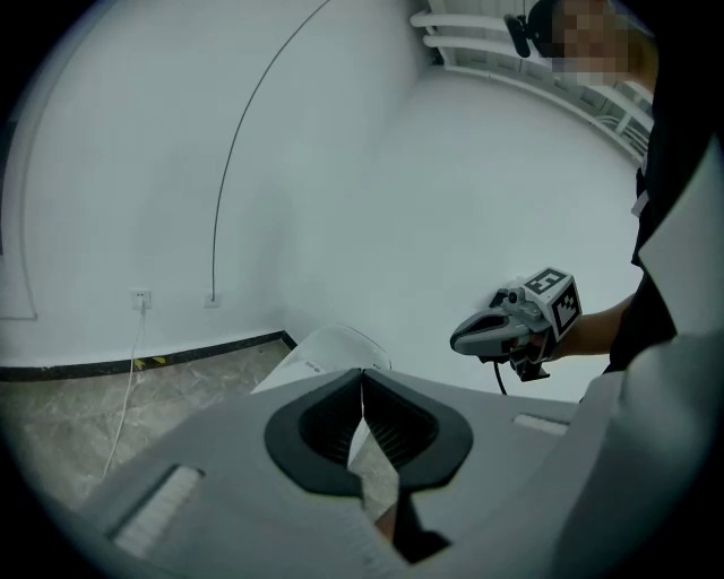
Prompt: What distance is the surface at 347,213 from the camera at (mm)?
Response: 1049

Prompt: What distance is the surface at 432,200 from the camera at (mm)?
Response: 827

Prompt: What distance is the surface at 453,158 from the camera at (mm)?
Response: 758

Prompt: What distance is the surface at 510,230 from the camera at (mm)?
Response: 663

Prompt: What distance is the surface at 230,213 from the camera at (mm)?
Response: 595

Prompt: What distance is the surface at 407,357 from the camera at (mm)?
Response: 905

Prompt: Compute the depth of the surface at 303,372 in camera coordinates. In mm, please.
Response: 599

